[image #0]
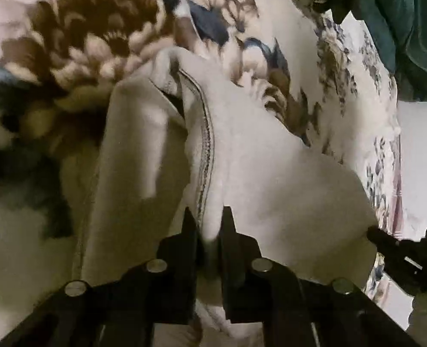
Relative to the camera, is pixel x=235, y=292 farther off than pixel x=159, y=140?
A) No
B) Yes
A)
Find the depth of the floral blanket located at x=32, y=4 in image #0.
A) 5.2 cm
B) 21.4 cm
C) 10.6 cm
C)
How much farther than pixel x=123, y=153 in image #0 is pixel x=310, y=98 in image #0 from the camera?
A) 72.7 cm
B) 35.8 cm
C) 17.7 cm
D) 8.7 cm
C)
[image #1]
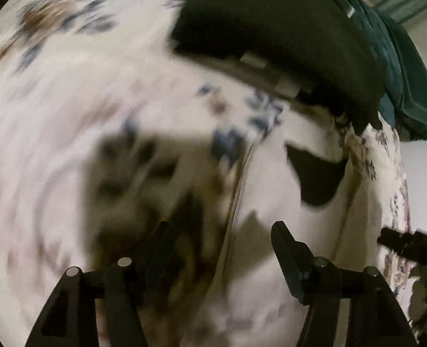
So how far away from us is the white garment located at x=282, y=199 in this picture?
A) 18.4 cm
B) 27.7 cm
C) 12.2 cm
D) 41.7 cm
A)
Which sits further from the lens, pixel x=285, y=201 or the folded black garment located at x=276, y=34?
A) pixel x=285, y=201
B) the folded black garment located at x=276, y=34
A)
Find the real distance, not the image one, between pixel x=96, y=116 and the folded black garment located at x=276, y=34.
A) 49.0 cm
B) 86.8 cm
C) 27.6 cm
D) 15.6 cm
D)
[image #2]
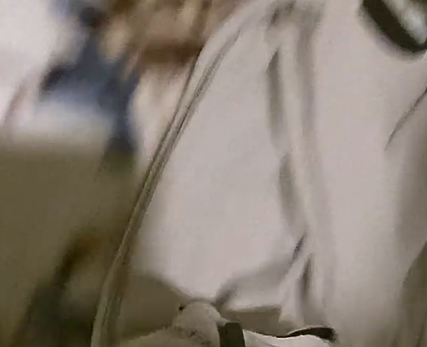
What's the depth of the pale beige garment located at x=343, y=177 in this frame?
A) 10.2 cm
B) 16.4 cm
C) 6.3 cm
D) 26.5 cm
D)
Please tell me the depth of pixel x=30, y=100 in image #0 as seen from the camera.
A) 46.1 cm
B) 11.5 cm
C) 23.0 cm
B)
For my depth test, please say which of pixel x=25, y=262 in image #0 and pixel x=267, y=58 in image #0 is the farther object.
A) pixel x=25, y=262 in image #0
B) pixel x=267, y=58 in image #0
B)
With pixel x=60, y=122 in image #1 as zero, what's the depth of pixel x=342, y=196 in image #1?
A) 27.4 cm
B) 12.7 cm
B)
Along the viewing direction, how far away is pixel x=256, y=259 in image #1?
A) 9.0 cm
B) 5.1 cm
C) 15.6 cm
C)
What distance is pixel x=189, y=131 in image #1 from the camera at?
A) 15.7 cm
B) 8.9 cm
A)
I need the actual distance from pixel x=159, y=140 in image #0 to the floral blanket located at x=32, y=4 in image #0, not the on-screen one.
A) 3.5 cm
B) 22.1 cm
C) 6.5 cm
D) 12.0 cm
D)
